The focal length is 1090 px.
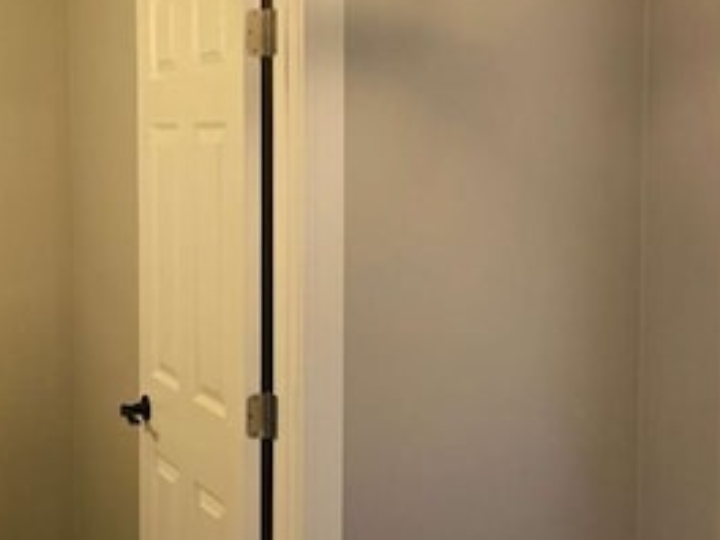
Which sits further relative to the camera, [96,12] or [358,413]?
[96,12]

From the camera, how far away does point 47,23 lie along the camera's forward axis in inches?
148

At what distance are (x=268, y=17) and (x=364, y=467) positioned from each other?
94 centimetres

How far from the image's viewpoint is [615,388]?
256cm

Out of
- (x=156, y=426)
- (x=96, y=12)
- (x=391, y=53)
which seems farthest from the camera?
(x=96, y=12)

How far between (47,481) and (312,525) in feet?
6.46

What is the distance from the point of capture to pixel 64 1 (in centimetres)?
378

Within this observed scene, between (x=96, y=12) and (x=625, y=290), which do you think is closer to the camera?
(x=625, y=290)

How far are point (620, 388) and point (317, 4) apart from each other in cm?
115

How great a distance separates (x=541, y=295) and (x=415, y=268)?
1.09ft

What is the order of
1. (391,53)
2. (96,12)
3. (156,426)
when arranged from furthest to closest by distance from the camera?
(96,12), (156,426), (391,53)

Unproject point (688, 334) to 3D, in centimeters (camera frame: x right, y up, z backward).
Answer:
(74, -14, -244)

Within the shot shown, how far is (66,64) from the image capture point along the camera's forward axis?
380 centimetres

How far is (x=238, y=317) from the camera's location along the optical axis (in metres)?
2.30

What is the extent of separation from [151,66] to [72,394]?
1.59 meters

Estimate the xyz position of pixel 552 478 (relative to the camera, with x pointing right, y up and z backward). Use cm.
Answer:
(44, -47, -251)

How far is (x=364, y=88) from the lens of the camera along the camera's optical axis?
2.19 metres

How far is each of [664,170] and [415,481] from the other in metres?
0.90

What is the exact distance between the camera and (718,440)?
239 cm

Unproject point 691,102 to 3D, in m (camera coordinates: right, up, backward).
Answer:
(0.74, 0.38, -2.39)

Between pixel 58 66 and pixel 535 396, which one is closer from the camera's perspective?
pixel 535 396

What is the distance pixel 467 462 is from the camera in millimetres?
2404

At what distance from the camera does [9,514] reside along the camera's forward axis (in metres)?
3.87
